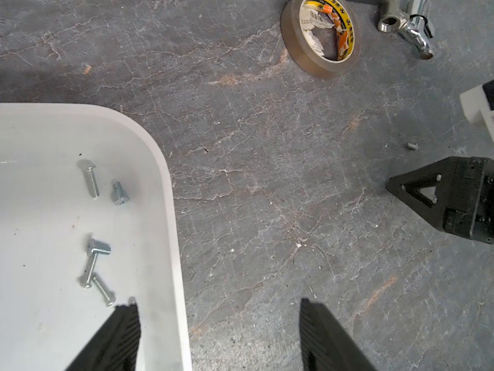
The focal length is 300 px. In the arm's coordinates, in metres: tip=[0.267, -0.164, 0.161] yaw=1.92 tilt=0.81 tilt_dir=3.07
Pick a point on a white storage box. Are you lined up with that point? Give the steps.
White storage box: at (167, 191)
Going straight down, the gripper lands at: (140, 275)
Offset right in the picture ≈ 0.004 m
Offset up in the picture ≈ 0.051 m
Picture right, in the arm's axes = (cos(yaw), sin(yaw)) = (cos(1.92), sin(1.92)) = (-0.342, 0.940)
Picture up, in the arm's axes = (-sin(yaw), cos(yaw)) = (-0.940, -0.342)
Move = offset right × picture right + offset up × picture up = 0.004 × (-0.342, 0.940) + 0.051 × (-0.940, -0.342) = (-0.049, -0.014) m
New position = tip + move = (0.267, -0.164) + (-0.049, -0.014) = (0.218, -0.178) m
Length of the move = √((-0.049)² + (-0.014)²) = 0.051 m
Lined up (within 0.02 m)? 0.051 ≥ 0.02, so no
